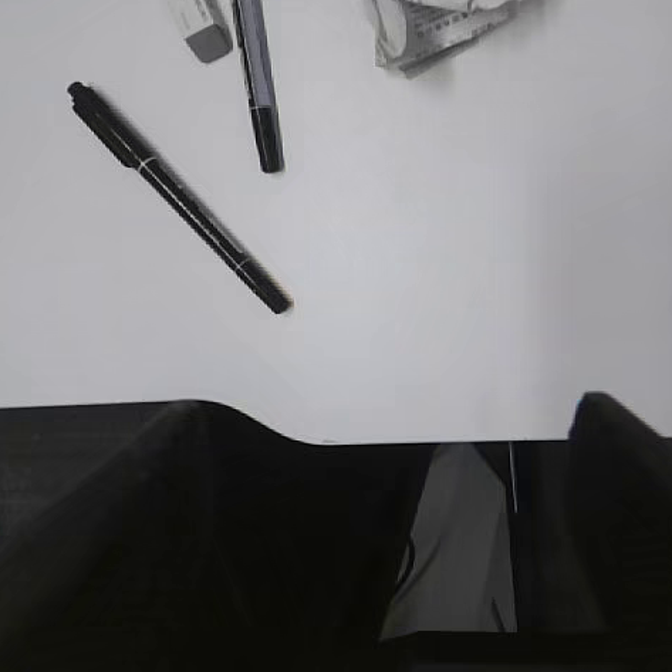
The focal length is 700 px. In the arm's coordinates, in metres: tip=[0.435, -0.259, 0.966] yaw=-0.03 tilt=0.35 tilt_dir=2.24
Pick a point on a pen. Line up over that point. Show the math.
Pen: at (90, 107)
Going straight down, the gripper lands at: (480, 297)
Error right in the picture ≈ -0.173 m
Error up in the picture ≈ 0.081 m
Picture right, in the arm's axes = (cos(yaw), sin(yaw)) = (cos(-0.03), sin(-0.03)) = (1.000, -0.030)
Picture up, in the arm's axes = (-sin(yaw), cos(yaw)) = (0.030, 1.000)
Move = error right · picture right + error up · picture up = -0.173 · (1.000, -0.030) + 0.081 · (0.030, 1.000) = (-0.171, 0.086) m
New position = tip + move = (0.435, -0.259) + (-0.171, 0.086) = (0.264, -0.173) m
Length of the move = √((-0.171)² + 0.086²) = 0.191 m
Lined up to begin with (within 0.02 m)? 0.191 ≥ 0.02, so no
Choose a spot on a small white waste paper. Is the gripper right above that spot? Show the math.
Small white waste paper: at (421, 26)
Going straight down, the gripper lands at: (480, 297)
Error right in the picture ≈ -0.026 m
Error up in the picture ≈ 0.110 m
Picture right, in the arm's axes = (cos(yaw), sin(yaw)) = (cos(-0.03), sin(-0.03)) = (1.000, -0.030)
Picture up, in the arm's axes = (-sin(yaw), cos(yaw)) = (0.030, 1.000)
Move = error right · picture right + error up · picture up = -0.026 · (1.000, -0.030) + 0.110 · (0.030, 1.000) = (-0.023, 0.111) m
New position = tip + move = (0.435, -0.259) + (-0.023, 0.111) = (0.412, -0.148) m
Length of the move = √((-0.023)² + 0.111²) = 0.113 m
Lined up (within 0.02 m)? 0.113 ≥ 0.02, so no
